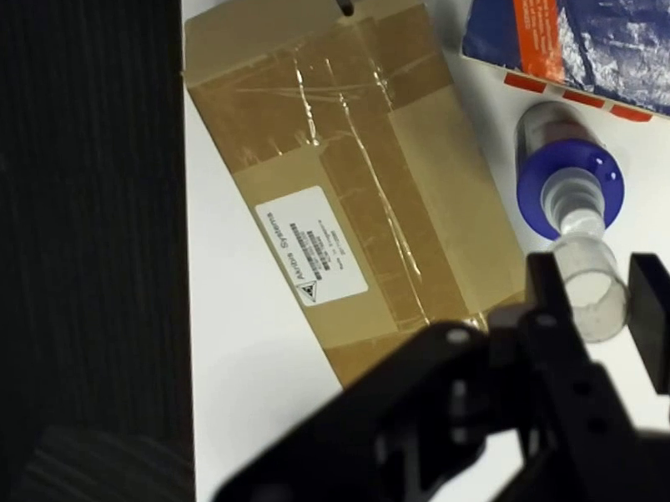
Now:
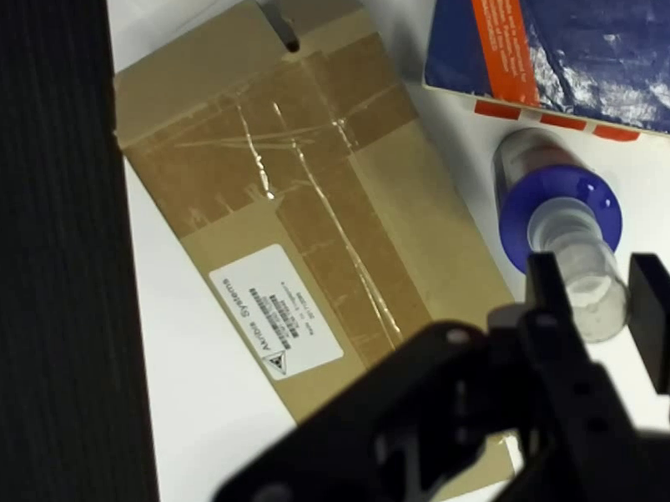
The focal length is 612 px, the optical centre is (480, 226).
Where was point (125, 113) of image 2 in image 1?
[191, 57]
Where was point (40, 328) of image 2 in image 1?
[73, 246]
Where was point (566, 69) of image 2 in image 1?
[591, 51]
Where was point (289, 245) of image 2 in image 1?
[328, 188]
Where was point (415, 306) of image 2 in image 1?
[435, 253]
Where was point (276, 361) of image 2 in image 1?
[308, 289]
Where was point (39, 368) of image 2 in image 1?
[70, 284]
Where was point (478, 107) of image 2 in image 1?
[508, 79]
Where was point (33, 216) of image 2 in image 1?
[72, 140]
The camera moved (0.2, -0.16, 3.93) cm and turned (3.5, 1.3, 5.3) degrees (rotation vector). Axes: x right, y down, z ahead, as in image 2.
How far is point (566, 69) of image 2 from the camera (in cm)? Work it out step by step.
Same point in image 1: (591, 51)
Lens distortion: small
With the camera's turn undone = (591, 51) rotated by (-3.5, -1.3, -5.3) degrees = (561, 83)
Shift in y = 83 - 69 = 14 px
Pixels from centre = 83 - 226 = -143 px
Depth = (focal length * move down - pixels from centre * move ahead) / shift = (612 * (-0.16) - (-143) * 3.93) / 14 = (-97.92 - (-561.99)) / 14 = 464.07 / 14 = 33.1 cm
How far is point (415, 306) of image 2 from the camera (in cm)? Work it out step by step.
Same point in image 1: (435, 253)
Lens distortion: small
With the camera's turn undone = (435, 253) rotated by (-3.5, -1.3, -5.3) degrees = (425, 295)
Shift in y = 295 - 306 = -11 px
Pixels from centre = 295 - 226 = 69 px
Depth = (focal length * move down - pixels from centre * move ahead) / shift = (612 * (-0.16) - 69 * 3.93) / (-11) = (-97.92 - 271.17) / (-11) = -369.09 / (-11) = 33.6 cm
